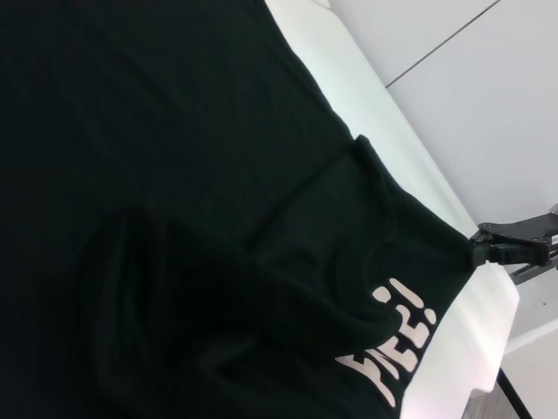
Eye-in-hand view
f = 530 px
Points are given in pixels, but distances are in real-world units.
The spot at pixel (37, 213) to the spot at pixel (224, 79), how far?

24.9 centimetres

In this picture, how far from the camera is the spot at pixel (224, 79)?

46.4 centimetres

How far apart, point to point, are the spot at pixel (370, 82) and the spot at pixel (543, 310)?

137.2 centimetres

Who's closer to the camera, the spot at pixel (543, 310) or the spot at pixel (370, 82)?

the spot at pixel (370, 82)

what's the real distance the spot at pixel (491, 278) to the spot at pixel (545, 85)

31.0 centimetres

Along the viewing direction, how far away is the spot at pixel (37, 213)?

25.4 centimetres

